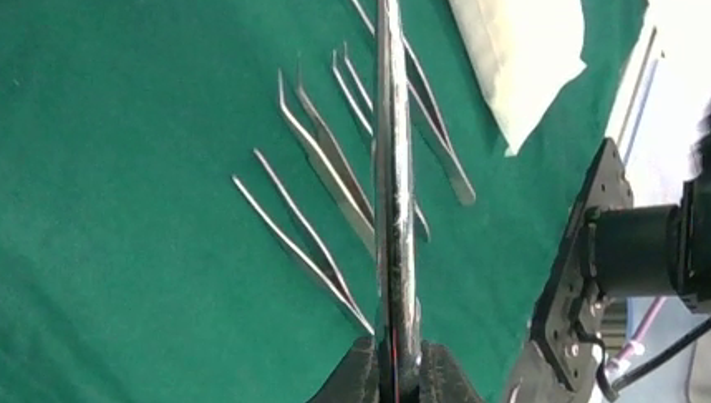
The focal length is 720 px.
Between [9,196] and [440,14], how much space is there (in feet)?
0.810

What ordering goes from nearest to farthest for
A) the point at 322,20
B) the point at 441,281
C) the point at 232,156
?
1. the point at 232,156
2. the point at 322,20
3. the point at 441,281

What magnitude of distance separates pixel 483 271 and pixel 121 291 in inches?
8.62

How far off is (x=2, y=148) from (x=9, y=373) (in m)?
0.060

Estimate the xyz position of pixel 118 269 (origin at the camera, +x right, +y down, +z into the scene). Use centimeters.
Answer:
(-7.1, 2.1, 22.0)

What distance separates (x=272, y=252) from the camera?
26.9cm

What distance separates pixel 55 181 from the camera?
8.19 inches

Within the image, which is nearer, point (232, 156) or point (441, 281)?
point (232, 156)

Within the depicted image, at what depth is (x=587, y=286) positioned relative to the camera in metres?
0.473

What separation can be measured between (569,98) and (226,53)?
31.0cm

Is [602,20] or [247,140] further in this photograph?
[602,20]

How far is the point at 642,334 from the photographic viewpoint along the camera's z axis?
1.841 feet

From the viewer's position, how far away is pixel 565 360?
444 mm

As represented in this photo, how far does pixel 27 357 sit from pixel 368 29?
0.660 feet

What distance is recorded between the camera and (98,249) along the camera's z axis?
216 mm

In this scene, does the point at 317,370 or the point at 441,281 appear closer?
the point at 317,370

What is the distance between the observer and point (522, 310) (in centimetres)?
41.8

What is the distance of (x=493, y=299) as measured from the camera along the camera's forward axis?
0.393 metres

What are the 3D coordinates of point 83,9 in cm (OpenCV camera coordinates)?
(-7.9, -5.6, 22.2)

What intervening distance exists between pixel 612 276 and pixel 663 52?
0.332 metres

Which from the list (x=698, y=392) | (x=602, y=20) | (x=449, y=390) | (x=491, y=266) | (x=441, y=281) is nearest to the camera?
(x=449, y=390)

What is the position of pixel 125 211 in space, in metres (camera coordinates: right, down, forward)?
(-0.069, 0.004, 0.224)

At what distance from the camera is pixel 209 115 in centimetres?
25.4
